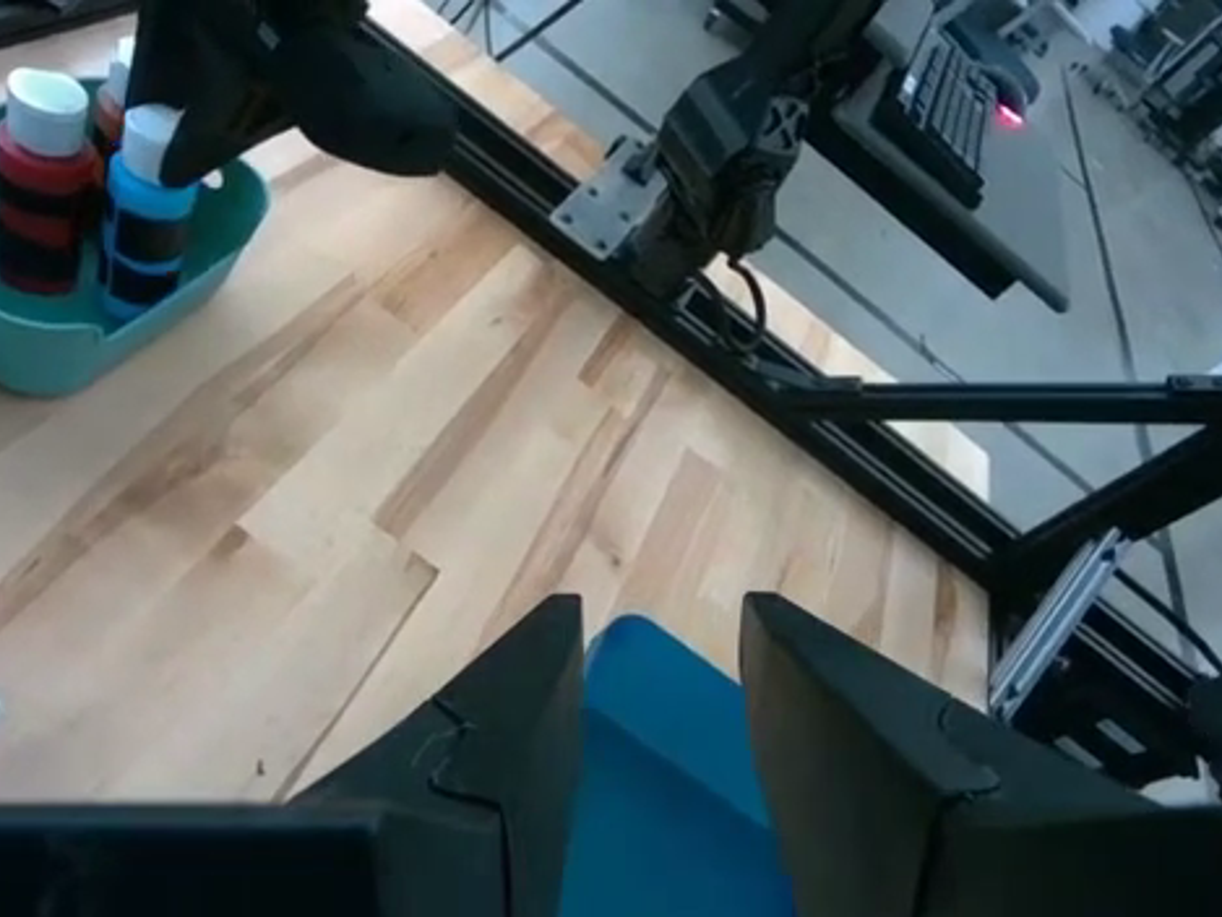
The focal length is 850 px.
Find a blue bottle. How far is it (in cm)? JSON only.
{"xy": [147, 209], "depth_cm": 35.0}
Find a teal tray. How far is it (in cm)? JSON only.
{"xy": [42, 342], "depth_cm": 32.4}
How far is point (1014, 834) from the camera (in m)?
0.051
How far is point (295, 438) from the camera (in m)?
0.416
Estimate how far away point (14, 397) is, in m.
0.356
